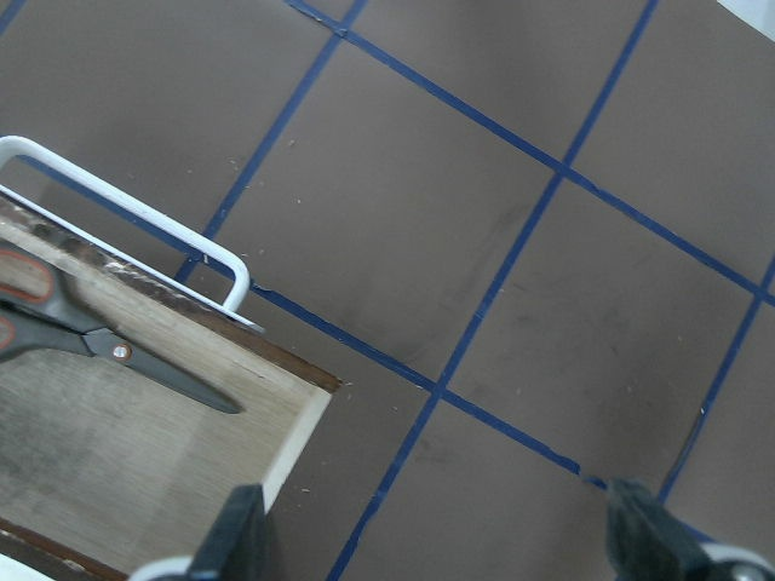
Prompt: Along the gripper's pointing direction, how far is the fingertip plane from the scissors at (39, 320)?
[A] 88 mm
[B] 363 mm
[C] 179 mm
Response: [C]

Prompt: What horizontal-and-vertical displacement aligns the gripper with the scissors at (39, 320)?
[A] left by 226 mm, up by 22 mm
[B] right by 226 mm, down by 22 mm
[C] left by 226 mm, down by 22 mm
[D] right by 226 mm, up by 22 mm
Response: [A]

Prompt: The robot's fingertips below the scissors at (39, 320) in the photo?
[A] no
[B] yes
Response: [B]

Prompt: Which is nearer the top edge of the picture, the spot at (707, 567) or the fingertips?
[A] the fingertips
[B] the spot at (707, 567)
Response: [A]

